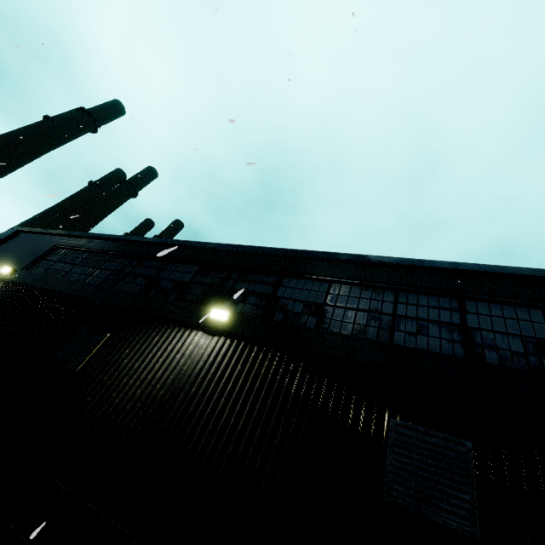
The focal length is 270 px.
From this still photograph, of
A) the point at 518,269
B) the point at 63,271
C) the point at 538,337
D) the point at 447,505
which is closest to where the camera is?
the point at 447,505

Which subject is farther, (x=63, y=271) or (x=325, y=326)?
(x=63, y=271)

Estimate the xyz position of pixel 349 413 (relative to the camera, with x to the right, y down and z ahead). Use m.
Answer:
(1.21, 2.21, 4.27)

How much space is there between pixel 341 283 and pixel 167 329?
4240 mm

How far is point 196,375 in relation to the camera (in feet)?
17.5

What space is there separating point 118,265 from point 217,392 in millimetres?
6358

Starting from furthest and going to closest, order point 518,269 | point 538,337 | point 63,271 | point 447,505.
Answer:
point 63,271, point 518,269, point 538,337, point 447,505

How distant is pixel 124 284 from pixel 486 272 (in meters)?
9.25

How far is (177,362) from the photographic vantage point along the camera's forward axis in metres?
5.64

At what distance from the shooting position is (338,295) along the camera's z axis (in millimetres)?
6227

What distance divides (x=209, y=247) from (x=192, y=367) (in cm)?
393

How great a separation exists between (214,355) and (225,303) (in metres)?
1.53

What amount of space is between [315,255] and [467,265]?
3.24 m

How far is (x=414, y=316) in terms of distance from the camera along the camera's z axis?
5426 millimetres

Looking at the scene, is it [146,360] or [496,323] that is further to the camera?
[146,360]

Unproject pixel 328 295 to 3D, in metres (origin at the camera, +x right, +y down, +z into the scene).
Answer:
(1.28, 0.54, 6.27)

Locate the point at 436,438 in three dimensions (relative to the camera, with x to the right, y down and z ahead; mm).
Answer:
(2276, 2311, 3783)

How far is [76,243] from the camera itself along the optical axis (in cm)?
1066

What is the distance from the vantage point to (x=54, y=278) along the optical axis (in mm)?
9102

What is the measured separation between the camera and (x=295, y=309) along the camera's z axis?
6.18 metres

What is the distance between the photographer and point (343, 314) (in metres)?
5.81

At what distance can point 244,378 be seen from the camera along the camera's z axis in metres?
5.07
